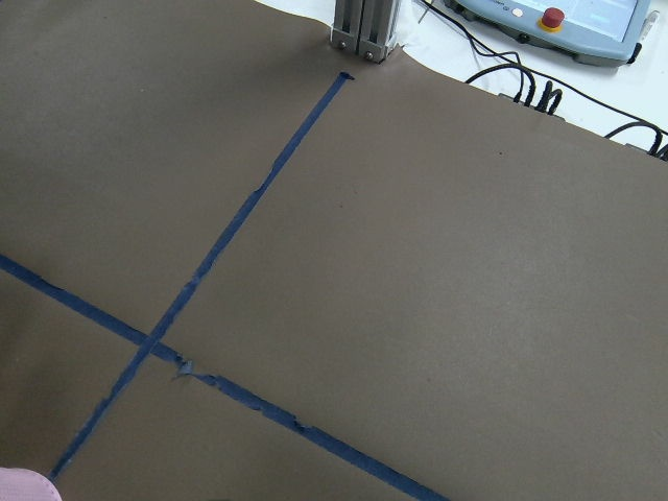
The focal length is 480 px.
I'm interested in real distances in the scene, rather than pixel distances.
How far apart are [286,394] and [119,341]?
134 mm

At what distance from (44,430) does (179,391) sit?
3.64 inches

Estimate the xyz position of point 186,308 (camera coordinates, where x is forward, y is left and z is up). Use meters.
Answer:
(0.385, 0.119, -0.048)

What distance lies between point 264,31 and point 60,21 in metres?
0.23

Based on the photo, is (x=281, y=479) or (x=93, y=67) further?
(x=93, y=67)

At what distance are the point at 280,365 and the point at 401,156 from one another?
0.24m

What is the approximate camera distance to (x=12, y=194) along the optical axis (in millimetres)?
426

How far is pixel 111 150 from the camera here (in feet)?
1.50

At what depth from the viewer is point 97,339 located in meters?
0.37

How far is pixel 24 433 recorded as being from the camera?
33.3 cm

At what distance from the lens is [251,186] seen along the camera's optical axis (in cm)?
44.8

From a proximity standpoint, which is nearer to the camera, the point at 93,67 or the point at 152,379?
the point at 152,379

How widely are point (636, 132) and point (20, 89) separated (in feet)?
2.43

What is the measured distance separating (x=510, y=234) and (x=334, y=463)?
25.2cm

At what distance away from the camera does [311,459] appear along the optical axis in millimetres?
338

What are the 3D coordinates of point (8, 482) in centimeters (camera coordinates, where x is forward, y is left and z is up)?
(30.0, 20.4, -14.7)

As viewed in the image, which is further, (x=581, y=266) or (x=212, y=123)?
(x=212, y=123)

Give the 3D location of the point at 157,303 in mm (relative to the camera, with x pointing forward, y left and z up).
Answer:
(386, 142, -43)

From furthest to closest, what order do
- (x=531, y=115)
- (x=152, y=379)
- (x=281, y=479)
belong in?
1. (x=531, y=115)
2. (x=152, y=379)
3. (x=281, y=479)

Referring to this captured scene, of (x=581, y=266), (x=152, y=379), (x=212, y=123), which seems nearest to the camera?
(x=152, y=379)

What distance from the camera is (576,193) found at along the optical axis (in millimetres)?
470

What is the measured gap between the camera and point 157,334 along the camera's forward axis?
37.3 cm

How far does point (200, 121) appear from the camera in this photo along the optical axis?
482 millimetres
